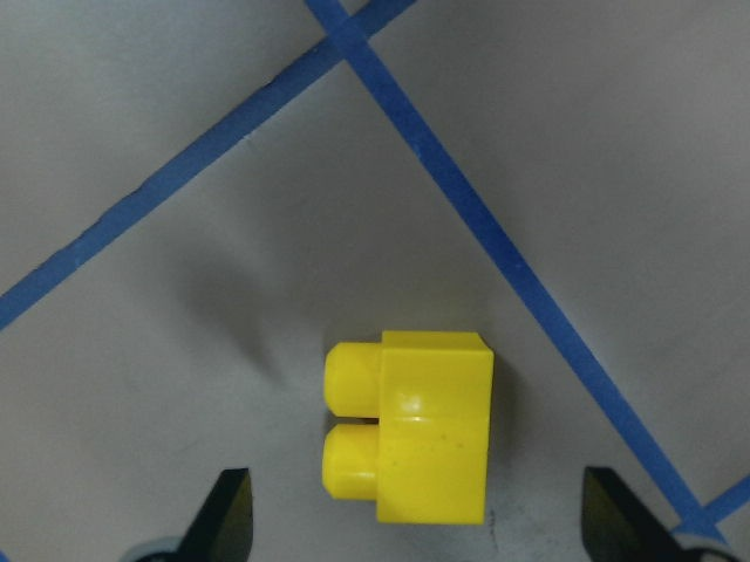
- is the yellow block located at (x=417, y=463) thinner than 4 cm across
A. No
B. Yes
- A
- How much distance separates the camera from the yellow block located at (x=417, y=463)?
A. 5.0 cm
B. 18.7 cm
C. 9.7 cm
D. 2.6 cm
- B
